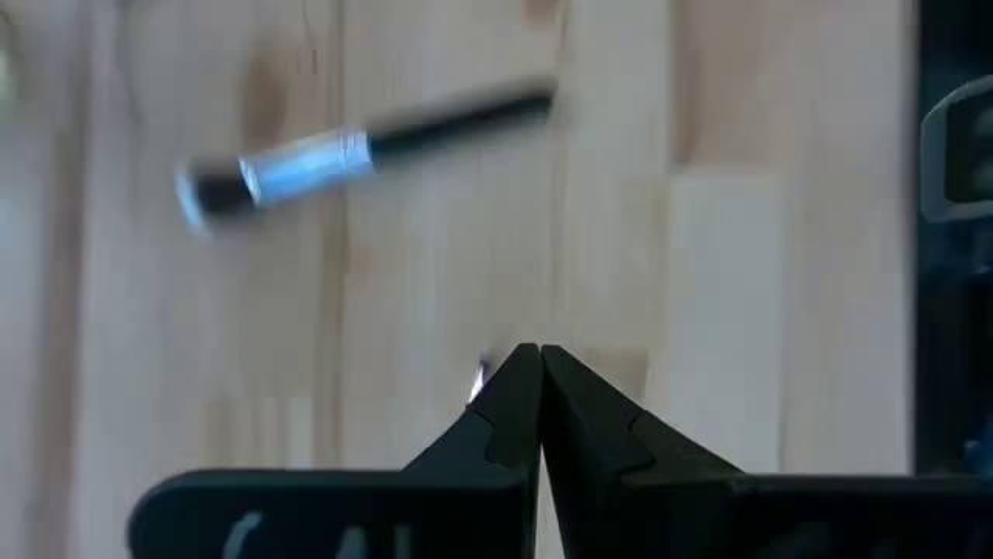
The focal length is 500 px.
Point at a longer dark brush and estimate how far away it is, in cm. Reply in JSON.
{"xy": [236, 187], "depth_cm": 16.7}
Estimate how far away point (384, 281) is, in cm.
17.8
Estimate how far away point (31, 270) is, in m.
0.176
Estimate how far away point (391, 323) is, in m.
0.178
